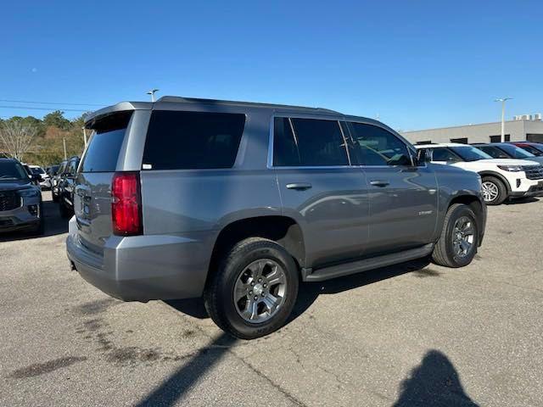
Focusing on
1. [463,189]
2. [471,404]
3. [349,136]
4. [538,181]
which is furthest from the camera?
[538,181]

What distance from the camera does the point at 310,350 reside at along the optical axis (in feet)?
11.5

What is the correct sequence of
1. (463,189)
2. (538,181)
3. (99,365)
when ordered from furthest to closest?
(538,181), (463,189), (99,365)

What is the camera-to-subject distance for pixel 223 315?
353cm

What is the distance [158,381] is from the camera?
307 centimetres

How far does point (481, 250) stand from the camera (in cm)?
677

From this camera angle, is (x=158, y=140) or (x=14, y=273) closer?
(x=158, y=140)

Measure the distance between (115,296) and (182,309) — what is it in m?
1.21

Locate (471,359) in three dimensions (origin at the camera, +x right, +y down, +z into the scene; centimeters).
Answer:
(152, 119, 327)

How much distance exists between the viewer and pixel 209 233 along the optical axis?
134 inches

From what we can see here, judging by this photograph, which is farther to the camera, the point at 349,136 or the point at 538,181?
the point at 538,181

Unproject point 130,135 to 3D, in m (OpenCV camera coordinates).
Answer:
(-1.10, -0.53, 3.34)

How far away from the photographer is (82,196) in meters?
3.95

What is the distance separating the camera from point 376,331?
150 inches

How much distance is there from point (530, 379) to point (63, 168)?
15781mm

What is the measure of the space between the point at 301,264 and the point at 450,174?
8.64ft

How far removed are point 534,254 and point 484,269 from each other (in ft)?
4.17

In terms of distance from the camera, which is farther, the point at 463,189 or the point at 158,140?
the point at 463,189

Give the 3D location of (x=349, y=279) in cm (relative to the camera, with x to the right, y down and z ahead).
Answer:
(98, 95, 536)

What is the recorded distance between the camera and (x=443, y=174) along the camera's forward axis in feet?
17.8

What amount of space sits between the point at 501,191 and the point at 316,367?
10.7 metres

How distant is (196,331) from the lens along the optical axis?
394cm

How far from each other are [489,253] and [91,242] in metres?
5.63
